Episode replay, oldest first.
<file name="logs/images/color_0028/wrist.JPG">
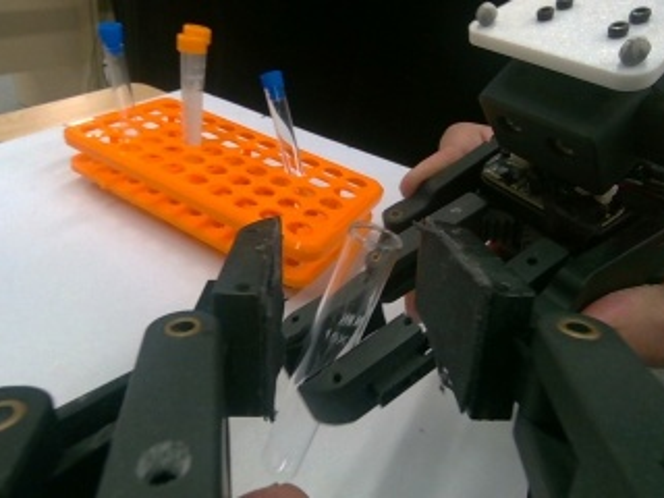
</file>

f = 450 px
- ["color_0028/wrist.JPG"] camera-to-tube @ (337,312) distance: 129 mm
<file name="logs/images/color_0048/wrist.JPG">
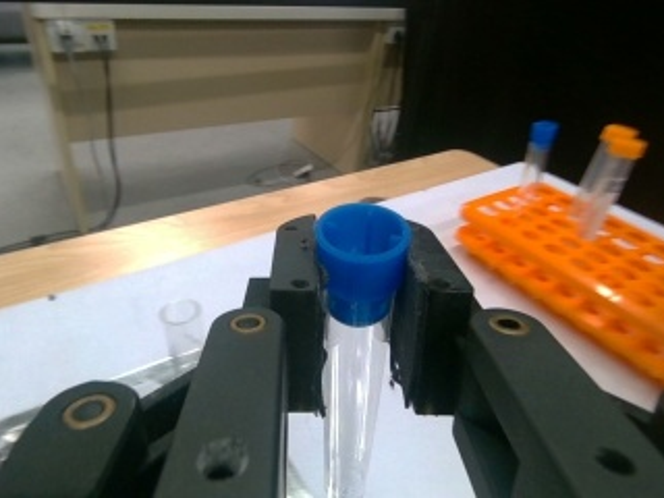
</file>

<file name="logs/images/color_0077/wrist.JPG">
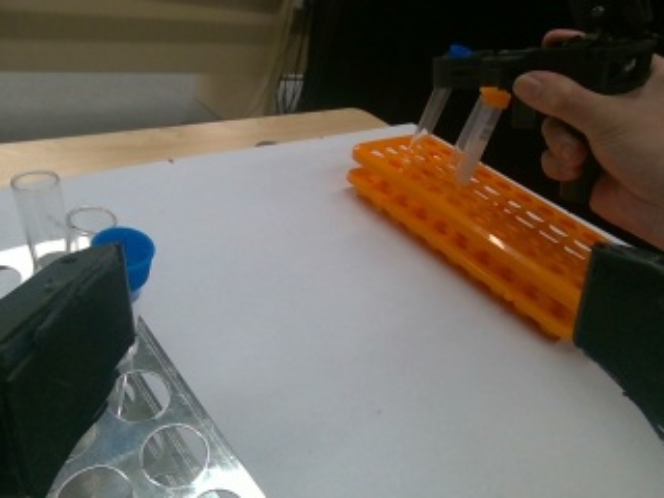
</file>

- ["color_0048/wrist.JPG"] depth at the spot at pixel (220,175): 1972 mm
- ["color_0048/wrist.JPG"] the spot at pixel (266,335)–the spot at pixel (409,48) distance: 1528 mm
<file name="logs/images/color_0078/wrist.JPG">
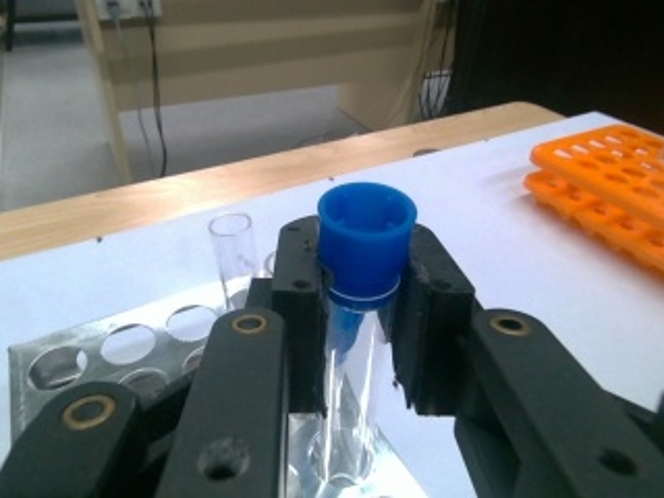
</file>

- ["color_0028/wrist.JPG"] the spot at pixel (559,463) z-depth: 67 mm
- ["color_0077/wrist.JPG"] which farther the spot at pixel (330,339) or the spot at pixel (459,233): the spot at pixel (459,233)
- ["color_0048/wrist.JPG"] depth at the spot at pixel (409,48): 1431 mm
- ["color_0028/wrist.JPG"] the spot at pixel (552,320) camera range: 75 mm
